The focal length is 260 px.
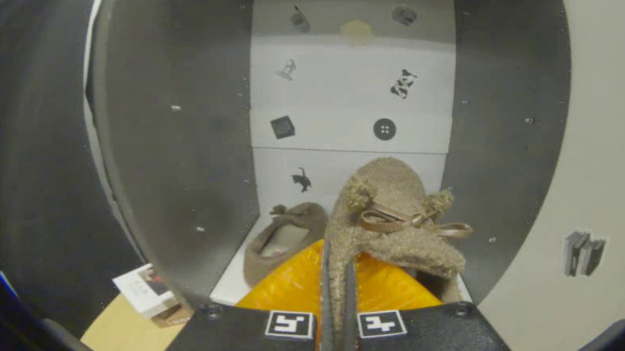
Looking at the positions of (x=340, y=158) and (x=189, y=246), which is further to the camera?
(x=340, y=158)

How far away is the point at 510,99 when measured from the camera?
196 mm

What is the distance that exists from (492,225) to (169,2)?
0.444 metres

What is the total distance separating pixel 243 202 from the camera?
0.409 m

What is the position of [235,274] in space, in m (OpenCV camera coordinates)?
(-0.109, 0.163, 0.325)

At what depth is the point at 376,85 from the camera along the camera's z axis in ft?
1.153

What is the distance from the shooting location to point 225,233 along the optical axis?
0.349 m

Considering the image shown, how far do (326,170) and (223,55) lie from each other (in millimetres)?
260

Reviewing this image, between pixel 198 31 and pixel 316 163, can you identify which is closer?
pixel 198 31

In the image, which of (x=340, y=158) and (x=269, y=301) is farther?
(x=340, y=158)

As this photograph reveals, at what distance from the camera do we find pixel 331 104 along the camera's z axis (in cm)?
37.5

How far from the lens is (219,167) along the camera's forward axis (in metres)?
0.325

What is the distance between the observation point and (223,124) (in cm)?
32.1

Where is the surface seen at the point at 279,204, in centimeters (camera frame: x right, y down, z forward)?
(-5.6, 5.8, 43.6)

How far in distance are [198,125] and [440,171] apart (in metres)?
0.376

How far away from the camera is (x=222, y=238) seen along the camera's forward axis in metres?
0.339

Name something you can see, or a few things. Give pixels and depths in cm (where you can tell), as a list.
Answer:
- small box (148, 290): 46.1 cm
- cabinet floor (235, 285): 30.5 cm
- fuzzy slipper (393, 221)

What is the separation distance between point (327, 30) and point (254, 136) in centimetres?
22.6
